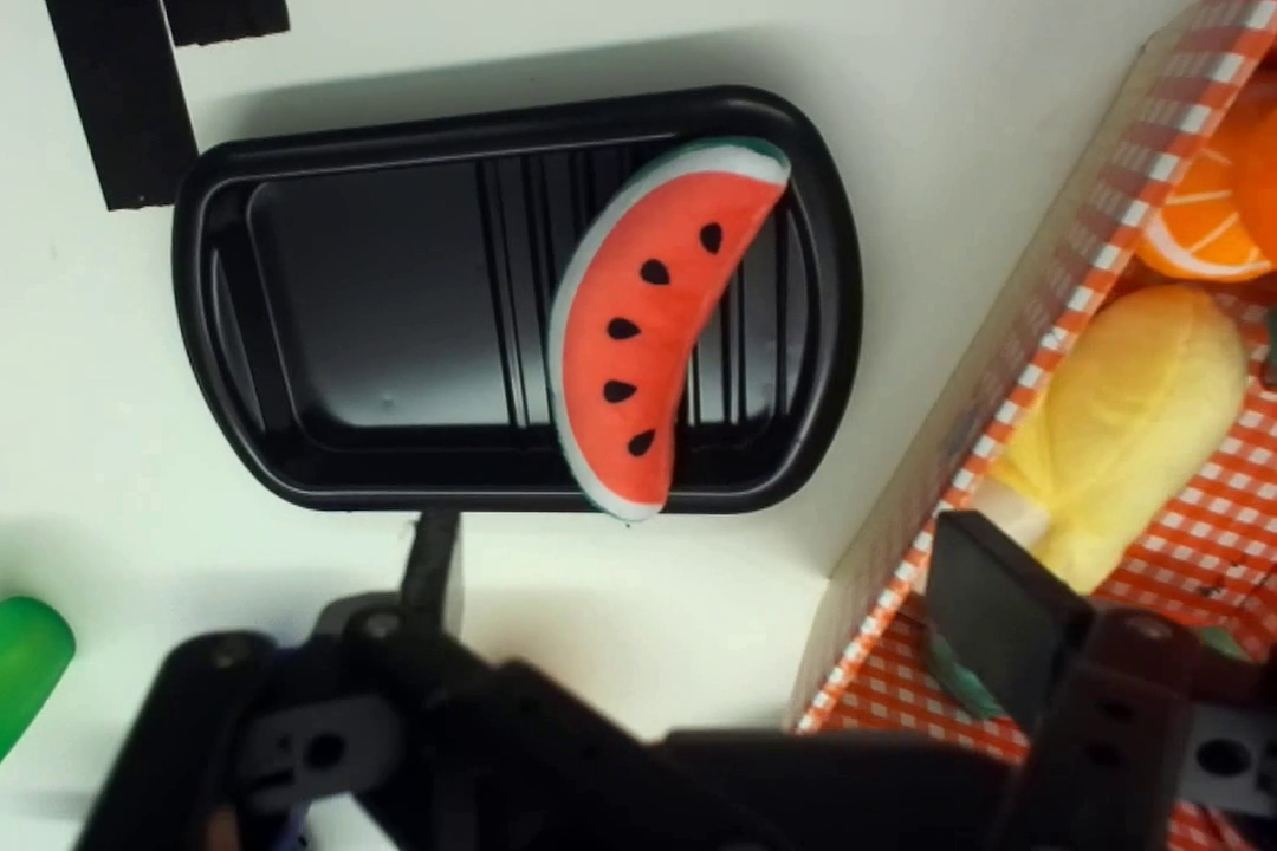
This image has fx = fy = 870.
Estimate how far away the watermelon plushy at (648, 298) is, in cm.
29.7
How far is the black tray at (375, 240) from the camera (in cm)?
32.9
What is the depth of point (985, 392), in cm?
24.5
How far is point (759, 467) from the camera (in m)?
0.325
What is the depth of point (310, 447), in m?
0.385
